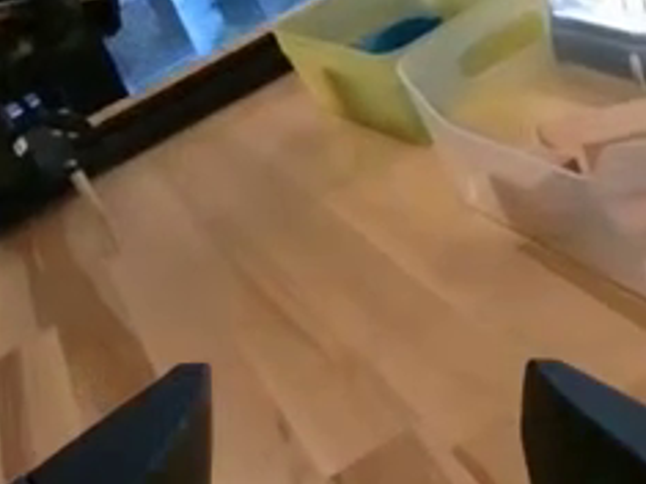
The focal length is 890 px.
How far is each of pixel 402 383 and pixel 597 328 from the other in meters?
0.08

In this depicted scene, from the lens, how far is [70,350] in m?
0.51

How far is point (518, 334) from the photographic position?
0.38 meters

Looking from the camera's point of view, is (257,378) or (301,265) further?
(301,265)

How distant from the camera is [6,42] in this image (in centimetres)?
54.9

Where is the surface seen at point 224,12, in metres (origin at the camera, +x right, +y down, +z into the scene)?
(-0.363, -0.835, 3.237)

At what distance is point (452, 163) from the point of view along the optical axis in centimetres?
47.0

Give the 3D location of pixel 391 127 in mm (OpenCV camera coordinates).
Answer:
(44, -74, 586)

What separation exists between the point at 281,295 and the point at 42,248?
10.50 inches

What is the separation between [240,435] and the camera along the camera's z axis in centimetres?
39.1

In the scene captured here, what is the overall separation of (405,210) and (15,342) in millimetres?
255

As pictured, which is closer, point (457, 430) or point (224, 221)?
point (457, 430)

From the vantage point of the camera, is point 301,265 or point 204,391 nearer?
point 204,391

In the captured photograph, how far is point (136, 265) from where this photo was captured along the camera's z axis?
57.8 cm

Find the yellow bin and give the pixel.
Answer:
(430, 26)

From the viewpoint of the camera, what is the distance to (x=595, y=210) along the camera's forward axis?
0.35 metres

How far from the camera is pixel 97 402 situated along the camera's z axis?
0.46 meters

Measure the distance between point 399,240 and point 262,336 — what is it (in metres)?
0.09
